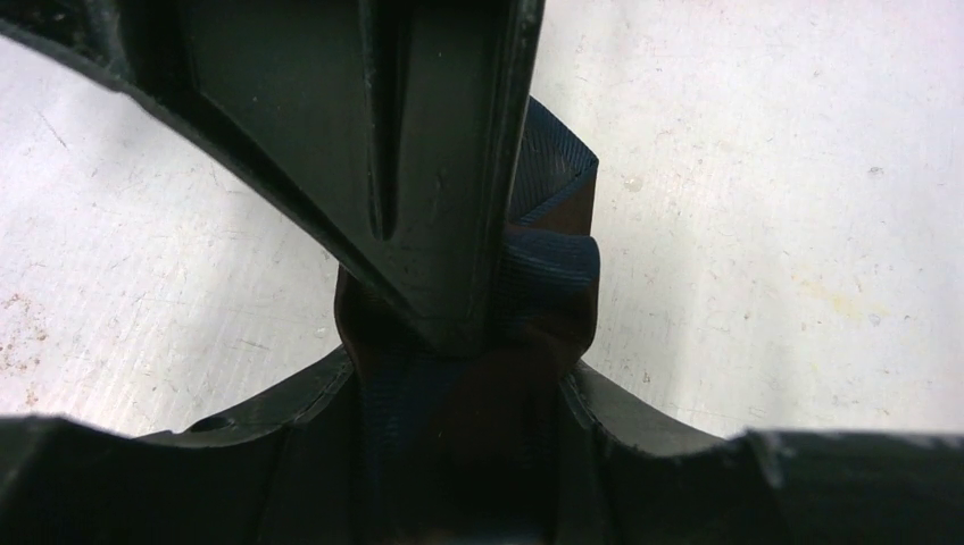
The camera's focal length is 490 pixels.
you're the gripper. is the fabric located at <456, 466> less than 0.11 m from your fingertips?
yes
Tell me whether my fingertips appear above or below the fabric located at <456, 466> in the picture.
above
